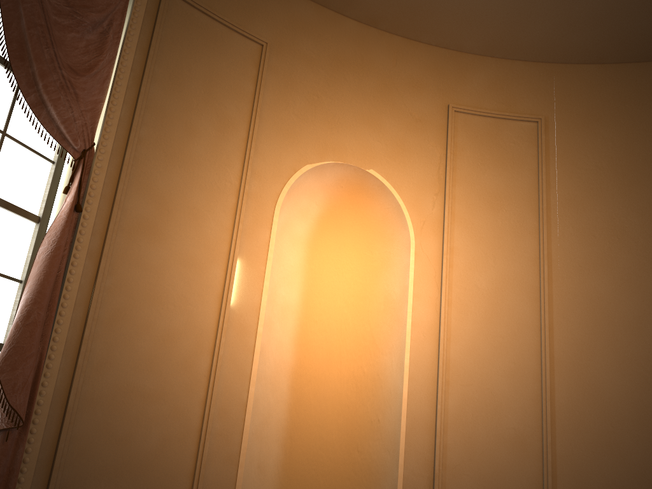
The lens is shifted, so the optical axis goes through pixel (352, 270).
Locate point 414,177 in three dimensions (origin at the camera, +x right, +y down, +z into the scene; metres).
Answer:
(0.42, -0.63, 3.82)

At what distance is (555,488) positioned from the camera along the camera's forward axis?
3347 mm

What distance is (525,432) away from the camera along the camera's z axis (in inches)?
135

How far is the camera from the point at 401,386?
11.3 ft

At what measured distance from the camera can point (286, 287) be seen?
3716mm

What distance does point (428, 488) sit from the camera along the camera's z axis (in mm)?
3275

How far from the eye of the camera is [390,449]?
3388 millimetres

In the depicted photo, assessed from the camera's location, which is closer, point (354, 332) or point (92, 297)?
point (92, 297)

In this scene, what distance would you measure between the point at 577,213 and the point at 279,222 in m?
2.03

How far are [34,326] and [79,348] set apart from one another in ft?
0.84

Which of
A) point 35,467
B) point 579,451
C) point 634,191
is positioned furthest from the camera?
point 634,191

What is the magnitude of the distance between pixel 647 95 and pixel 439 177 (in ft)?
5.46

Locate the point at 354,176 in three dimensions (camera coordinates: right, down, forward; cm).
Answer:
(2, -64, 380)

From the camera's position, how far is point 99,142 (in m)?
2.76

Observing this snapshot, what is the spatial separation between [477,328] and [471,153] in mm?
1251

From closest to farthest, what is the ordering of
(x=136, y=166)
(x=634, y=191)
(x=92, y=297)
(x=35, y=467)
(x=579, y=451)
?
(x=35, y=467) < (x=92, y=297) < (x=136, y=166) < (x=579, y=451) < (x=634, y=191)

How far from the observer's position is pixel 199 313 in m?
2.97

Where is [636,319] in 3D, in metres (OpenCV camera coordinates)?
(1.81, 0.31, 3.60)

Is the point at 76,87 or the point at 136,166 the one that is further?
the point at 136,166

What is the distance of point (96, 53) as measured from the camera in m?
2.80

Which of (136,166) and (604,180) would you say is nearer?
(136,166)

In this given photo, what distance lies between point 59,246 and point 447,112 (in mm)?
2713

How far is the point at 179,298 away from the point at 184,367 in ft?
1.15
